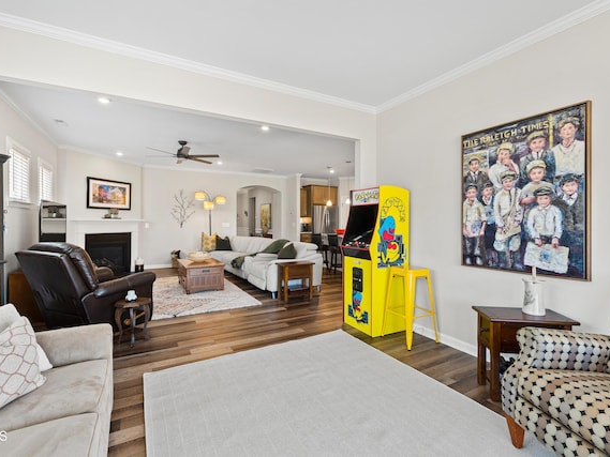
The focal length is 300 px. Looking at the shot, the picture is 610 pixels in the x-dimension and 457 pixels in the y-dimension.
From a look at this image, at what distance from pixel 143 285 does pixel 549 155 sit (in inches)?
161

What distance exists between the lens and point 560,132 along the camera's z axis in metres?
2.19

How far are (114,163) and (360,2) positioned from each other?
6795mm

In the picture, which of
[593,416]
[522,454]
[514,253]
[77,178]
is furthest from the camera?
[77,178]

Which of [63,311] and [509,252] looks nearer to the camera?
[509,252]

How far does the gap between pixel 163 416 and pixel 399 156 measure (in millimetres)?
3404

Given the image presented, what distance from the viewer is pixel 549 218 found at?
2237 millimetres

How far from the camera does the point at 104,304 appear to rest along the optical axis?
3.04 m

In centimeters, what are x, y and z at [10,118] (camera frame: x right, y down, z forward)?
(-362, -136, 378)

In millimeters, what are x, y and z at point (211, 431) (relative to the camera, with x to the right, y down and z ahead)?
(-558, 1229, 1809)

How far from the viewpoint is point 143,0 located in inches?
81.5

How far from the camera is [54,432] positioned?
1.16m

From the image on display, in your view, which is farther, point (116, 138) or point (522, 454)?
point (116, 138)

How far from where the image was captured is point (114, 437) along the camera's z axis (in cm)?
179

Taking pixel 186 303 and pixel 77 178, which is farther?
pixel 77 178

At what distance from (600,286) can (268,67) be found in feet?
10.8

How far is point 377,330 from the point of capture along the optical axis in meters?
3.30

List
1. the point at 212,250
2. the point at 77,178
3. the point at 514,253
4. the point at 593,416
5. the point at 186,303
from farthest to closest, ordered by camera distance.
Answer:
the point at 212,250
the point at 77,178
the point at 186,303
the point at 514,253
the point at 593,416

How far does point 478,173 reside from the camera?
273cm

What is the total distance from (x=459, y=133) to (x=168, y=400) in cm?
343

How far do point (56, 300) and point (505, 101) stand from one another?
15.3 ft

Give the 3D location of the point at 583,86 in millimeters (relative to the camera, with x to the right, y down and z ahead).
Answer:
(2036, -1039, 2087)

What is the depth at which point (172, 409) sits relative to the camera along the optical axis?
6.67 ft
